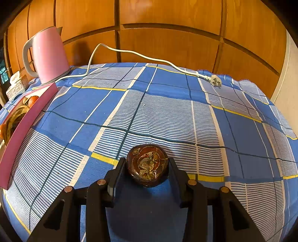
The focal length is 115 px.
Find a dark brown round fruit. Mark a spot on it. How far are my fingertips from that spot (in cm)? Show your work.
Where the fingertips would meet: at (147, 161), depth ~ 12.9 cm
Dark brown round fruit: at (148, 165), depth ~ 10.2 cm
Forward = object depth - fingertip depth = 10.2 - 12.9 = -2.7 cm
Right of the fingertips ~ 0.1 cm
Down from the fingertips ~ -0.4 cm
Straight-line distance = sqrt(forward**2 + right**2 + down**2) = sqrt((-2.7)**2 + 0.1**2 + (-0.4)**2) = 2.7 cm
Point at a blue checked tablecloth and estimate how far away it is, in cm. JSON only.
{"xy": [167, 115], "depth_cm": 18.0}
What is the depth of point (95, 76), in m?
0.288
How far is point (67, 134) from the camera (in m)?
0.147
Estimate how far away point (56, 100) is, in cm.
20.5
